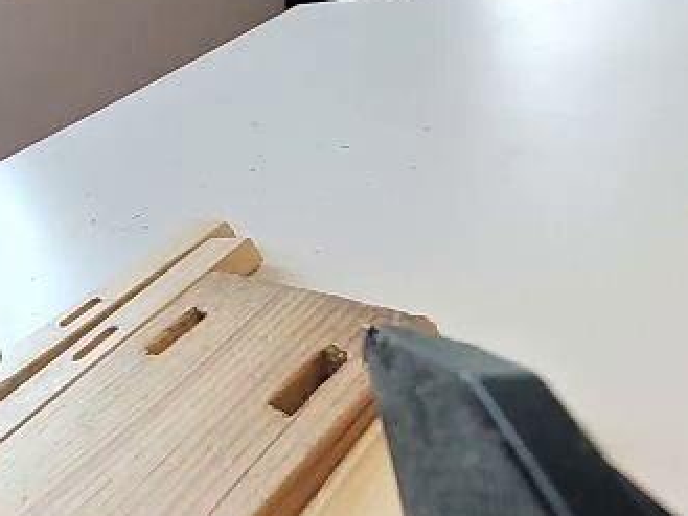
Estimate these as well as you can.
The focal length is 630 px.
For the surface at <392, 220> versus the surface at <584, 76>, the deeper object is the surface at <584, 76>.
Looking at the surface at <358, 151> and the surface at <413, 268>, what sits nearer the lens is the surface at <413, 268>.
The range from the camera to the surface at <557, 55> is 19.9 inches.
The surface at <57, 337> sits 12.1 inches from the camera.
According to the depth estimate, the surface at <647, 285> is 11.0 inches from the camera.
